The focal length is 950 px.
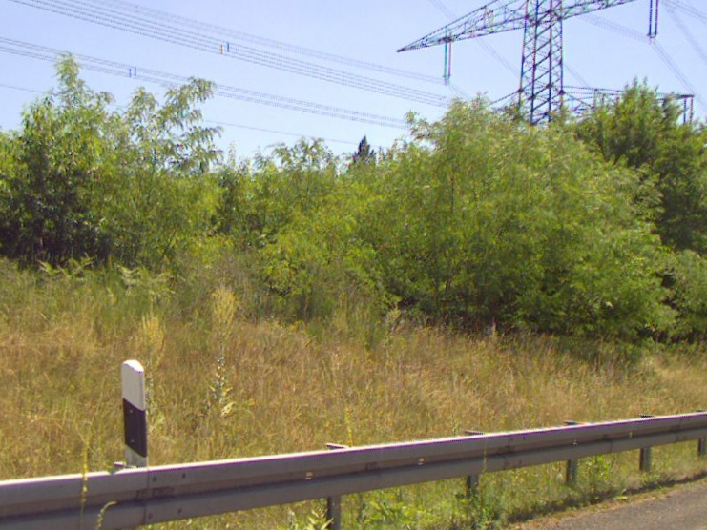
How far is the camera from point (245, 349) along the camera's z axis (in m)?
13.0

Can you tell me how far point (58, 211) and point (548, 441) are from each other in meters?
10.5

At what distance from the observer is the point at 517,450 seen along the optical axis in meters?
8.23

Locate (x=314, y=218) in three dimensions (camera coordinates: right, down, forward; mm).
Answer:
(-833, -896, 19756)

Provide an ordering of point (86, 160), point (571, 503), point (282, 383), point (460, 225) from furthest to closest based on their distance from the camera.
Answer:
point (460, 225) → point (86, 160) → point (282, 383) → point (571, 503)

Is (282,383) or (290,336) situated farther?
(290,336)

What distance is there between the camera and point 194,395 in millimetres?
10660

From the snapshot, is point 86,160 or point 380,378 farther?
point 86,160

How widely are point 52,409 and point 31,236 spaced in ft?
25.2

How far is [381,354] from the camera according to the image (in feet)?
50.9

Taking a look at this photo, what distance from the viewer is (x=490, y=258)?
20560mm

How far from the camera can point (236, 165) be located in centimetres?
2197

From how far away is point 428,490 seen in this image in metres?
8.48

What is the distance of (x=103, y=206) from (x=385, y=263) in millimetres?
6290

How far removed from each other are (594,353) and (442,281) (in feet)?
12.3

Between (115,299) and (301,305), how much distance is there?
15.4ft

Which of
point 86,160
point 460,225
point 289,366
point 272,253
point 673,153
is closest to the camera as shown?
point 289,366

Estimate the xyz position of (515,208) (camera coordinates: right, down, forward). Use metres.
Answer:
(3.21, -1.07, 20.96)

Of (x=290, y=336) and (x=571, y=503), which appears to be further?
(x=290, y=336)

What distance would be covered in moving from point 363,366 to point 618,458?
12.6ft

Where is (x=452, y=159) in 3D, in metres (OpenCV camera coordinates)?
(2.05, -2.19, 22.19)

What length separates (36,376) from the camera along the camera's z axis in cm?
986

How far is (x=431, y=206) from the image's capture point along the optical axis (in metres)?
23.5
